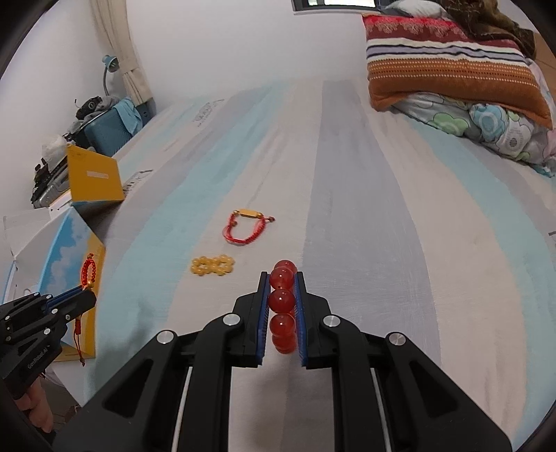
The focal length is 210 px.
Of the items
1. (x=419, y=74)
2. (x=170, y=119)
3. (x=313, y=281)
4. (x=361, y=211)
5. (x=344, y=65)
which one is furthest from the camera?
(x=170, y=119)

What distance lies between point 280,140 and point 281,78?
670 millimetres

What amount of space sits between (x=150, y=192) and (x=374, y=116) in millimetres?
677

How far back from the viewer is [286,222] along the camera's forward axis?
0.953 ft

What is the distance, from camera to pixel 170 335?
6.2cm

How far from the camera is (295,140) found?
1.624ft

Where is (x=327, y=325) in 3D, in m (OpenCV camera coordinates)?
(0.016, 0.037, 0.072)

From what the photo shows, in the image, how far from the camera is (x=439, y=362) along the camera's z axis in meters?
0.132

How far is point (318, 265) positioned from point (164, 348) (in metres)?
0.197

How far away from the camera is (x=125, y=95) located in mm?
845

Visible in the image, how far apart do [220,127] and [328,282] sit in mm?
664

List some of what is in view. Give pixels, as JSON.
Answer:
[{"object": "red bead bracelet", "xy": [282, 300]}]

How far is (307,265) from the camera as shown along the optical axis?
238 millimetres

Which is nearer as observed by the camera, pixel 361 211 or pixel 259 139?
pixel 361 211

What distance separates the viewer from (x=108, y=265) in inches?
11.07

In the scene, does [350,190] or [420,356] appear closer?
[420,356]

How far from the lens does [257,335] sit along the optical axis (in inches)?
2.79

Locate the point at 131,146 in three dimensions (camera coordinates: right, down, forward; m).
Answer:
(-0.717, -0.374, 0.766)
